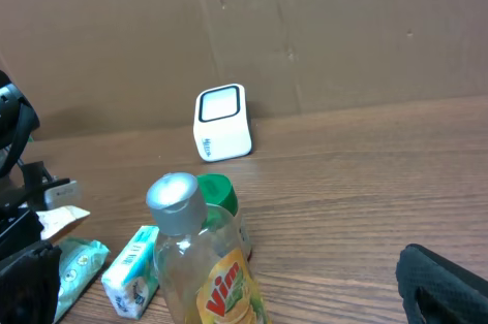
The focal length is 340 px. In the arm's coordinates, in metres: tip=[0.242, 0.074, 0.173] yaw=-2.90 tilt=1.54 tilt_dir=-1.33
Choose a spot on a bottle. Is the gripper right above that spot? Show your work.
Bottle: pixel (210, 289)
Spot straight below the gripper: below the image
Gap right in the image ~ -0.039 m
Gap up in the image ~ 0.067 m
Image right, in the arm's axes = (cos(yaw), sin(yaw)) = (cos(-2.90), sin(-2.90)) = (-0.971, -0.239)
Image up, in the arm's axes = (-sin(yaw), cos(yaw)) = (0.239, -0.971)
Move = gap right * image right + gap up * image up = -0.039 * (-0.971, -0.239) + 0.067 * (0.239, -0.971) = (0.054, -0.056) m
Goal = tip + move = (0.242, 0.074) + (0.054, -0.056) = (0.296, 0.018) m
Length of the move = sqrt(0.054**2 + (-0.056)**2) = 0.078 m
Lined up (within 0.02 m)? 0.078 >= 0.02, so no
